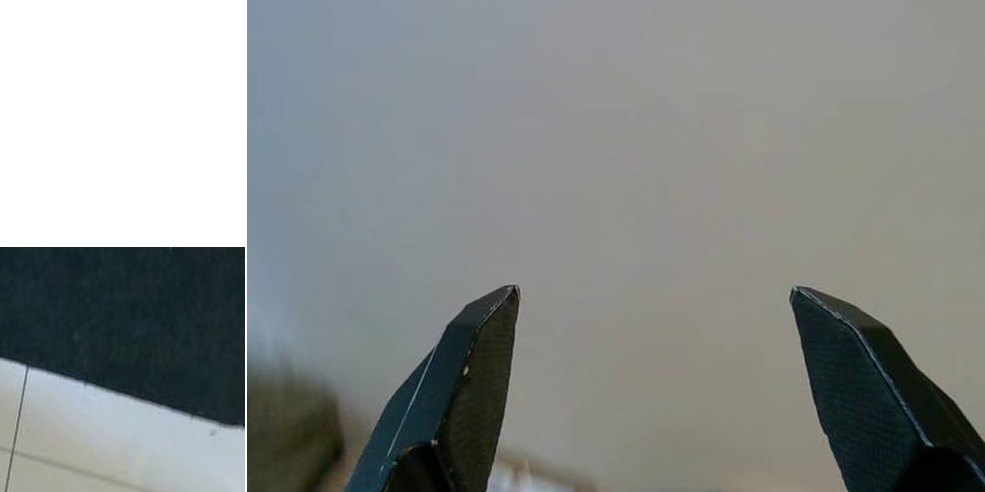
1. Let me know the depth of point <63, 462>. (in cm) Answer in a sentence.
The image puts point <63, 462> at a depth of 78.4 centimeters.
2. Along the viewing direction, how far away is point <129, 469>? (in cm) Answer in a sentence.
The estimated depth of point <129, 469> from the camera is 76.9 centimeters.
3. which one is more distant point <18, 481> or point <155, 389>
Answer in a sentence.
In terms of distance to the camera, between point <18, 481> and point <155, 389> the larger belongs to point <18, 481>.
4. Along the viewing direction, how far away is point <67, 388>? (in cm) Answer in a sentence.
Looking through the camera, point <67, 388> is about 71.7 centimeters away.
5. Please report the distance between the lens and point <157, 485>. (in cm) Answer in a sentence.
Point <157, 485> appears at a camera distance of 77.4 centimeters.
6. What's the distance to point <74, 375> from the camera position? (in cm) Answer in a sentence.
The range from the camera to point <74, 375> is 69.7 centimeters.
